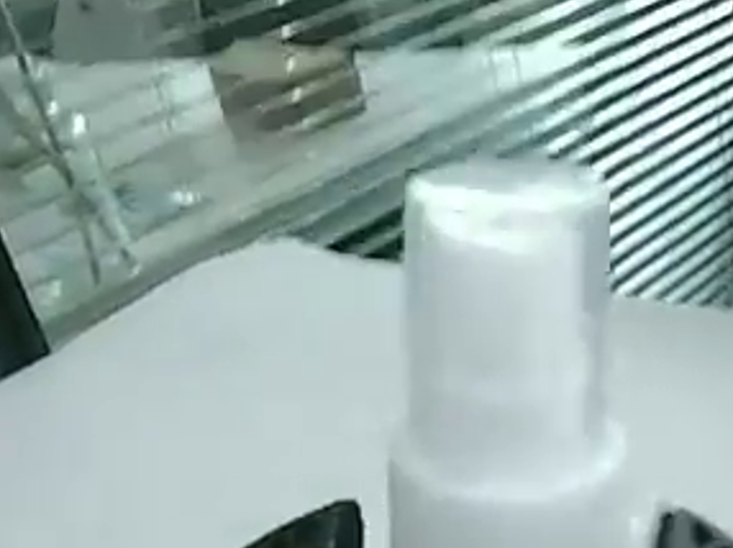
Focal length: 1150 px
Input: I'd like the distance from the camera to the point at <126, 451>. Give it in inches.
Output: That's 22.9 in.
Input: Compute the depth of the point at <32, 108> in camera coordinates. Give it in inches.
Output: It's roughly 30.9 in from the lens.
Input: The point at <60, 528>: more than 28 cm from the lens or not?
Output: Yes.
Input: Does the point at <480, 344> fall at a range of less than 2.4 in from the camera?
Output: No.
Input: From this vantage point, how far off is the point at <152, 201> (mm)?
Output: Its depth is about 848 mm.
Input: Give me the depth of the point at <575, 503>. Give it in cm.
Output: I'd estimate 11.2 cm.
